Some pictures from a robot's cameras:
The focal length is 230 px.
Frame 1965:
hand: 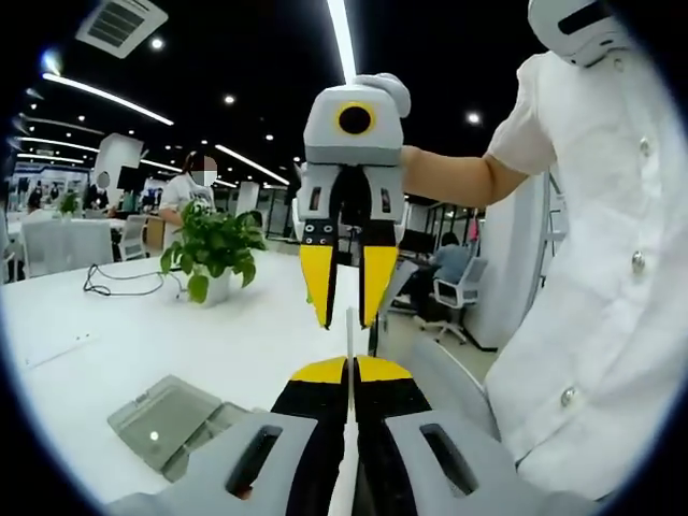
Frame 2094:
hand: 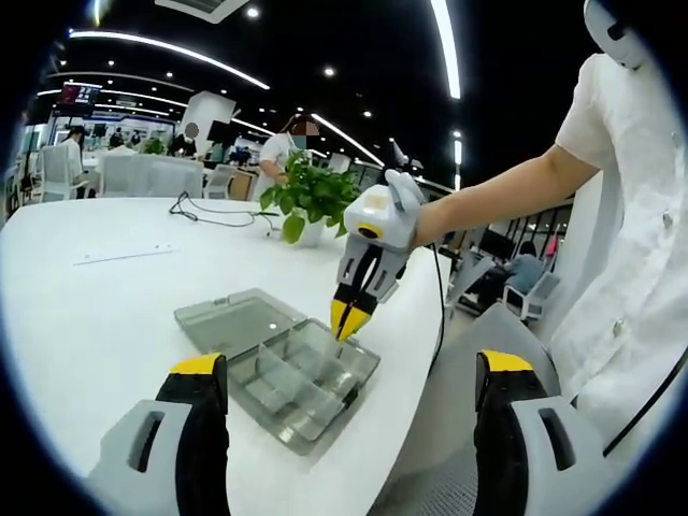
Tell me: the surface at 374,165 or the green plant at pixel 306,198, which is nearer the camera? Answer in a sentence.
Of the two, the surface at 374,165 and the green plant at pixel 306,198, the one nearest the camera is the green plant at pixel 306,198.
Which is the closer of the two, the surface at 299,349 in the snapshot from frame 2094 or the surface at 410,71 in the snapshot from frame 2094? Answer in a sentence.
Of the surface at 299,349 in the snapshot from frame 2094 and the surface at 410,71 in the snapshot from frame 2094, the shallower in depth is the surface at 299,349 in the snapshot from frame 2094.
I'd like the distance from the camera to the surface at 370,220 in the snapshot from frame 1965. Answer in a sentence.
The surface at 370,220 in the snapshot from frame 1965 has a depth from the camera of 5.7 inches.
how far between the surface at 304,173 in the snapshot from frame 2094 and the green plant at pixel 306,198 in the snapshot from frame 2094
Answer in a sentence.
The segment joining the surface at 304,173 in the snapshot from frame 2094 and the green plant at pixel 306,198 in the snapshot from frame 2094 has a length of 3.9 inches.
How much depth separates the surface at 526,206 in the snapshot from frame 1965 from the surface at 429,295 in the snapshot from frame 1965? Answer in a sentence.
Subtracting the depth of the surface at 526,206 in the snapshot from frame 1965 from that of the surface at 429,295 in the snapshot from frame 1965 gives 36.4 inches.
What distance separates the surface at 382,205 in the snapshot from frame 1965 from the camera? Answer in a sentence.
The estimated depth of the surface at 382,205 in the snapshot from frame 1965 from the camera is 6.0 inches.
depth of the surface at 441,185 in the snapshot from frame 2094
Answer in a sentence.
The camera's distance to the surface at 441,185 in the snapshot from frame 2094 comes out to 195.0 inches.
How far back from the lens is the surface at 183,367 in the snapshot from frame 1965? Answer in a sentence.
Measured from the camera, the surface at 183,367 in the snapshot from frame 1965 is 12.0 inches away.
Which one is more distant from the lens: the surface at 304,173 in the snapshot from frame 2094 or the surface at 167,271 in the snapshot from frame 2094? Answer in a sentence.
Between the surface at 304,173 in the snapshot from frame 2094 and the surface at 167,271 in the snapshot from frame 2094, the object deeper in the scene is the surface at 304,173 in the snapshot from frame 2094.
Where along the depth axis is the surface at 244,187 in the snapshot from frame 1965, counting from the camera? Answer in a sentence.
The distance from the camera to the surface at 244,187 in the snapshot from frame 1965 is 191.6 inches.
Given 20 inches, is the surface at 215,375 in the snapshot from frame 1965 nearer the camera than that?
yes
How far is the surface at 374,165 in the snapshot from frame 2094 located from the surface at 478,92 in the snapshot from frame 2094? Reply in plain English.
Straight-line distance, the surface at 374,165 in the snapshot from frame 2094 to the surface at 478,92 in the snapshot from frame 2094: 130.0 inches.
